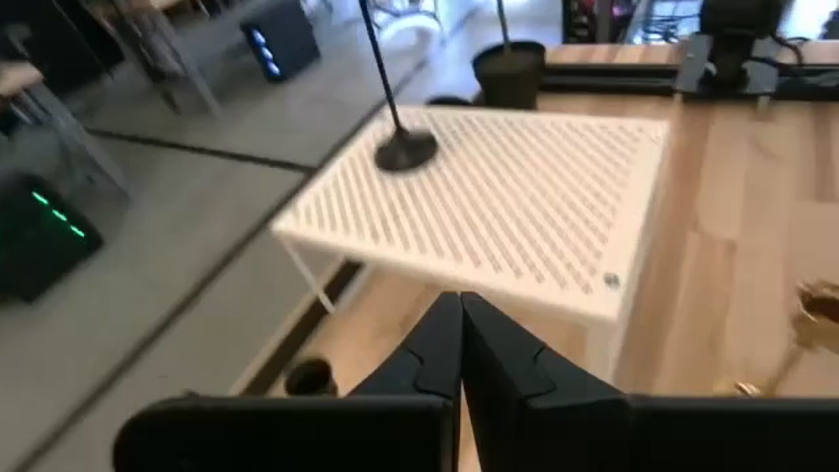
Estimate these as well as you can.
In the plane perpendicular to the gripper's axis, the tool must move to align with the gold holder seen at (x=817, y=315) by 22.7 cm to the right and 7.3 cm down.
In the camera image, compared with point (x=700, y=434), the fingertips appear higher.
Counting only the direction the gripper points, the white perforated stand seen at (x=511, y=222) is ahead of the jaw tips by 25.6 cm.
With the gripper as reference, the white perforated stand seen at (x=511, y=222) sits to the right.
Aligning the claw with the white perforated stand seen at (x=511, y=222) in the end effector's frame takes 6.6 cm to the right and 5.5 cm down.
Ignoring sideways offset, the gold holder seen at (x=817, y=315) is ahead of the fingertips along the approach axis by 12.7 cm.
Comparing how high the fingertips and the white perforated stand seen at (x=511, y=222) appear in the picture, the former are lower.
